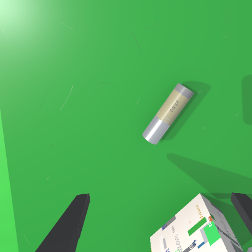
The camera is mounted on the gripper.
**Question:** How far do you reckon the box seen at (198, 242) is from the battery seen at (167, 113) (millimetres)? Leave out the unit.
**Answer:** 99

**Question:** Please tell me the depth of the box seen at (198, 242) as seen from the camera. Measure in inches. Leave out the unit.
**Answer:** 7.1

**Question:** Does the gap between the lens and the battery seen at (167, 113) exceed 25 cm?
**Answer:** No.

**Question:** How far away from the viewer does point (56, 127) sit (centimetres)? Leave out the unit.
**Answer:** 20.2

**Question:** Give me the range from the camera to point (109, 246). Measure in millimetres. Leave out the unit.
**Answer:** 239

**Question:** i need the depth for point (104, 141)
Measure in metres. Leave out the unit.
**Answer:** 0.205

